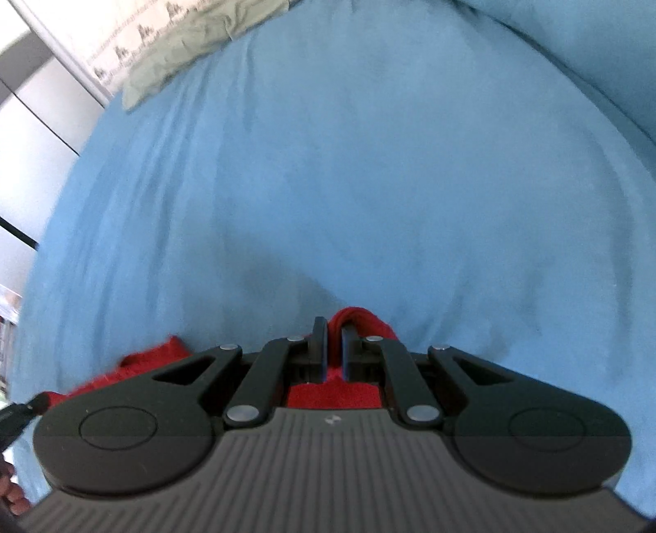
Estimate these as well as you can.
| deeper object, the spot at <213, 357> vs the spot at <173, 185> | The spot at <173, 185> |
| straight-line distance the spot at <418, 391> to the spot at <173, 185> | 15.1 inches |
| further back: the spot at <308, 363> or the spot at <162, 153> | The spot at <162, 153> |
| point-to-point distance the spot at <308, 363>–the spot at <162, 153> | 18.5 inches |
